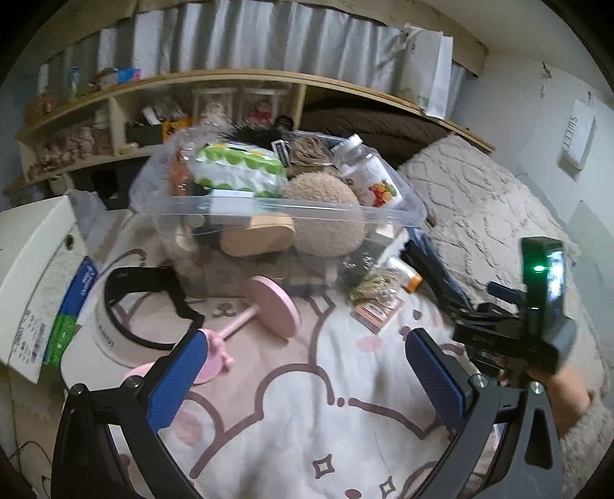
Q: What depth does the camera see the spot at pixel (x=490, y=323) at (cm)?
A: 16.7
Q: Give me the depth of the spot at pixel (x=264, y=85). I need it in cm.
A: 63.9
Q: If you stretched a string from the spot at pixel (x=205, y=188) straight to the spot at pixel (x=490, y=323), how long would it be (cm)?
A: 35.1
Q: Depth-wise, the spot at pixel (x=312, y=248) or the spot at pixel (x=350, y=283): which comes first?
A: spot at pixel (x=312, y=248)
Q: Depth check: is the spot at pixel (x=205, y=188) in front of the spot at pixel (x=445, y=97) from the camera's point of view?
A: yes
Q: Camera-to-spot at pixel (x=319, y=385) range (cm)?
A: 28.1
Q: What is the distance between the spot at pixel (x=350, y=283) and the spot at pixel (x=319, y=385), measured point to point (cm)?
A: 18.2
